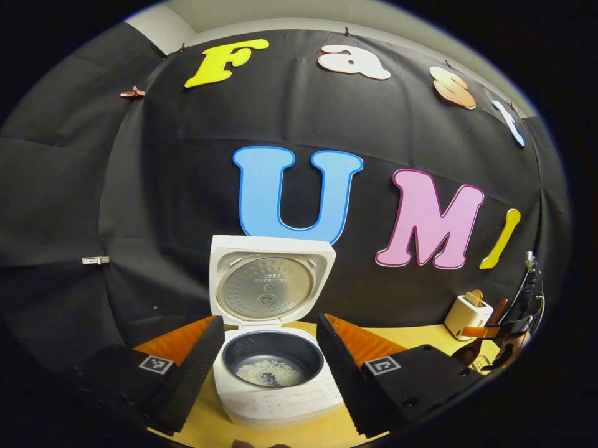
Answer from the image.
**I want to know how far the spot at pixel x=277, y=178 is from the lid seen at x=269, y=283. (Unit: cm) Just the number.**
29.5

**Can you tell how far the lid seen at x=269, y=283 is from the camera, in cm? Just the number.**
38.0

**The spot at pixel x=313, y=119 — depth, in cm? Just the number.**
47.1

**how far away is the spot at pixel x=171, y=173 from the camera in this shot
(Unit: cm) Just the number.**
52.5

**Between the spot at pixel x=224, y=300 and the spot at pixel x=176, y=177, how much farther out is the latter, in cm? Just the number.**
16.5

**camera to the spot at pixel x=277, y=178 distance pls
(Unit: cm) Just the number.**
50.3

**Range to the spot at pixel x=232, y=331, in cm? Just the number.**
38.2

